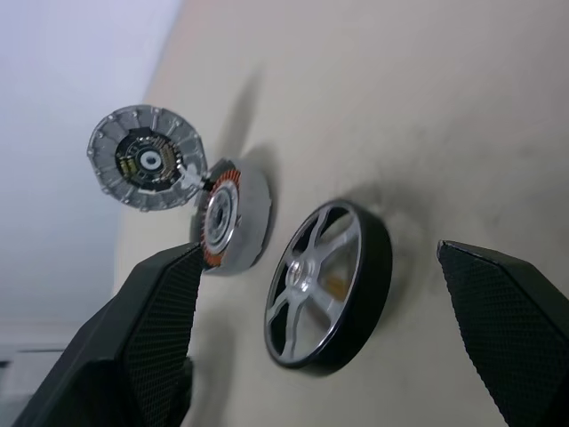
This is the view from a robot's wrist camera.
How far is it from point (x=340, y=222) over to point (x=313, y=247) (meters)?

Estimated: 0.016 meters.

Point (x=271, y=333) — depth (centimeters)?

That's 16.2 centimeters.

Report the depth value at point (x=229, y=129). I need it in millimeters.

Somewhere near 358 millimeters.

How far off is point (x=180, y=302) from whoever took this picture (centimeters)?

8.2 centimeters from the camera.

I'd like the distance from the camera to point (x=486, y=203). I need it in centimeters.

Estimated at 13.3 centimeters.

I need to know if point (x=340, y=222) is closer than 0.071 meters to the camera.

no

